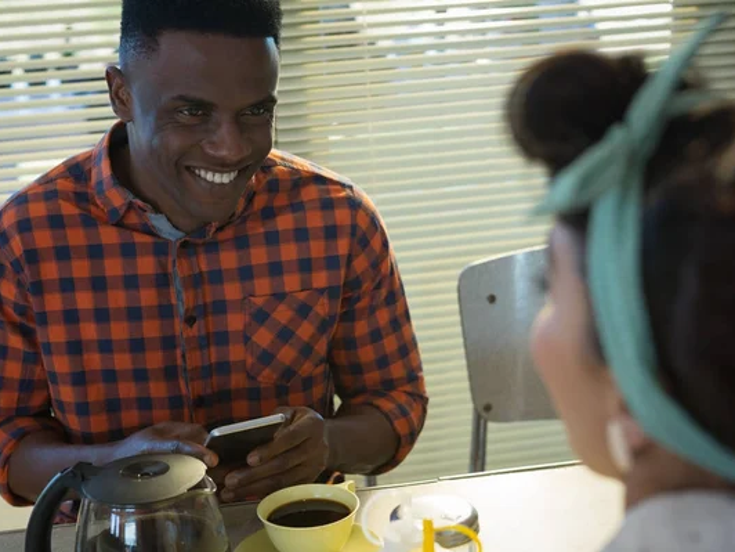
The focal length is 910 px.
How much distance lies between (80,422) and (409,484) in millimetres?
600

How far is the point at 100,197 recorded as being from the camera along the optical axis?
59.8 inches

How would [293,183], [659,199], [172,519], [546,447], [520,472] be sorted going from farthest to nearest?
[546,447] → [293,183] → [520,472] → [172,519] → [659,199]

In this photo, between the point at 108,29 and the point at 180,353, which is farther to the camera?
the point at 108,29

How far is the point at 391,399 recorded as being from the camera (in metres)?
1.62

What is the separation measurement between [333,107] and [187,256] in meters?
0.86

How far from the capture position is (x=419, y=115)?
7.60ft

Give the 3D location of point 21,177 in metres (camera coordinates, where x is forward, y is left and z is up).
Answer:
(2.18, 0.83, 0.24)

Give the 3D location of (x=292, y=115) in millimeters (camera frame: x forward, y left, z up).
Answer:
(2257, 187, 398)

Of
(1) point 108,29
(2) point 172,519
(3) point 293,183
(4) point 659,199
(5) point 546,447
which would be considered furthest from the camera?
(5) point 546,447

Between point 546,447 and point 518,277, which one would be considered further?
point 546,447

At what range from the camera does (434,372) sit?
243 centimetres

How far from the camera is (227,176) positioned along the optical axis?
146 centimetres

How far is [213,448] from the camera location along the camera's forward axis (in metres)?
1.34

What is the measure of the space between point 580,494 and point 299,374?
1.85 feet

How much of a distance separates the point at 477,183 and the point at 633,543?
1871mm

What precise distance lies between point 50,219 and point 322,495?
0.69 metres

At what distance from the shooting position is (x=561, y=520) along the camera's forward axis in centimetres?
120

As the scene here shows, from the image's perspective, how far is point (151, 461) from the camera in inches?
40.1

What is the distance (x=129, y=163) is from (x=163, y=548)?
80 cm

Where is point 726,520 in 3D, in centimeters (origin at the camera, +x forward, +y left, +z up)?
(53, -21, -14)

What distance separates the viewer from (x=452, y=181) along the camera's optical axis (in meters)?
2.36
